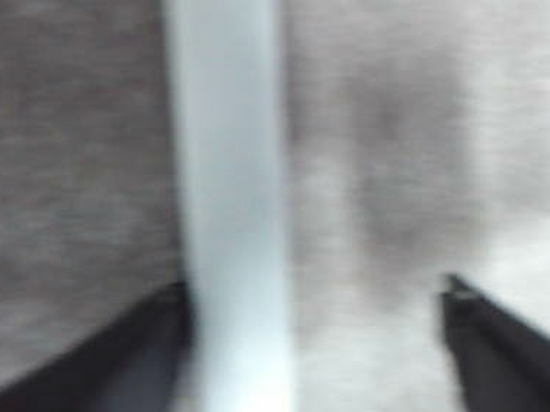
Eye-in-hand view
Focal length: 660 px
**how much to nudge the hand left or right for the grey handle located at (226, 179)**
left: 1.7 cm

